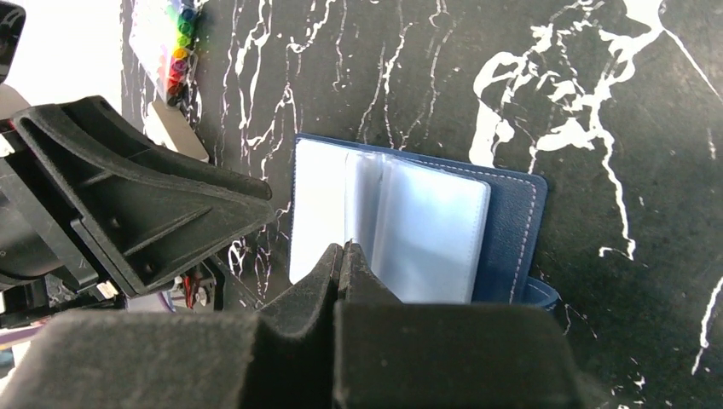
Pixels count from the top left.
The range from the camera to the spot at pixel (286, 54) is 24.8 cm.
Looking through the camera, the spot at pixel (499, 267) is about 15.3 cm away.
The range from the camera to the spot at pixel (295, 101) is 24.7 cm.
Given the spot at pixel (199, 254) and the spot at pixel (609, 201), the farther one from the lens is the spot at pixel (199, 254).
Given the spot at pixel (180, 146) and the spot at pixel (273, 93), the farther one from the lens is the spot at pixel (180, 146).
